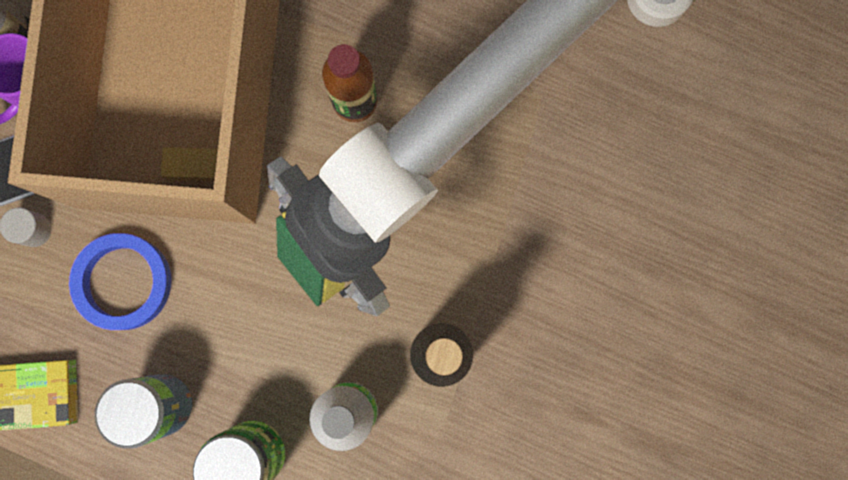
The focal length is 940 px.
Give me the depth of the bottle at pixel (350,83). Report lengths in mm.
approx. 919 mm
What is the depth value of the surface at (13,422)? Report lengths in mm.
approx. 983 mm
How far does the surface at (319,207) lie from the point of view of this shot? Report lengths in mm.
approx. 666 mm
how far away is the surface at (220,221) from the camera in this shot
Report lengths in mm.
approx. 1034 mm
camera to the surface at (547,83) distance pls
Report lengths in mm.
approx. 1052 mm
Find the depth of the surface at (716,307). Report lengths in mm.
approx. 1027 mm
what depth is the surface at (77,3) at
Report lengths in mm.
approx. 965 mm
